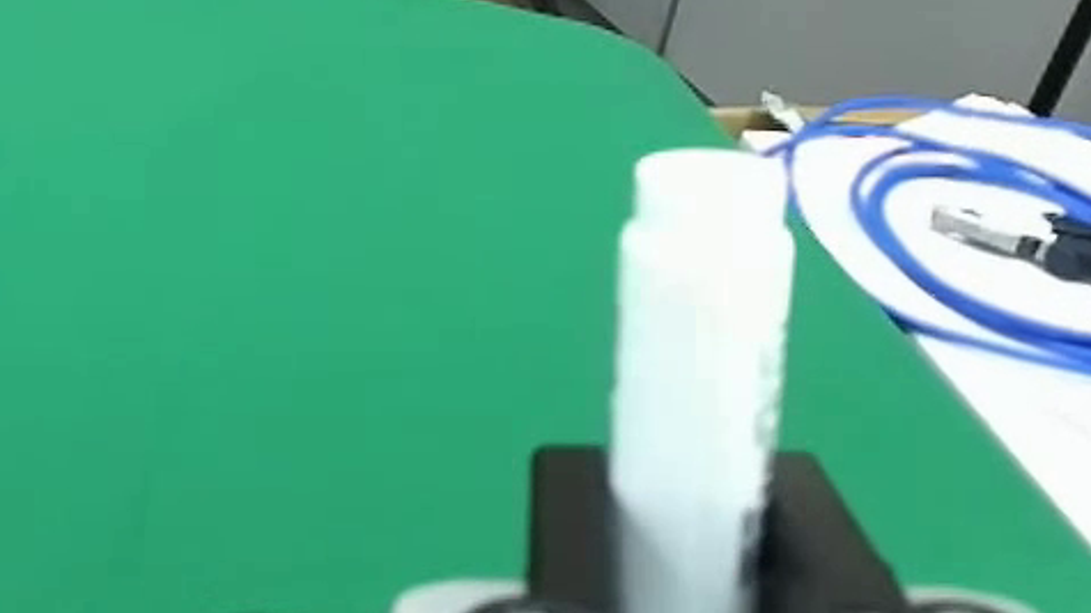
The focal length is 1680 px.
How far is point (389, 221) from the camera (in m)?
0.703
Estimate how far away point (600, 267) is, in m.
0.708
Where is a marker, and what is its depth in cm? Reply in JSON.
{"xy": [699, 363], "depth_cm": 15.1}
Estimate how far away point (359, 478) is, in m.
0.553
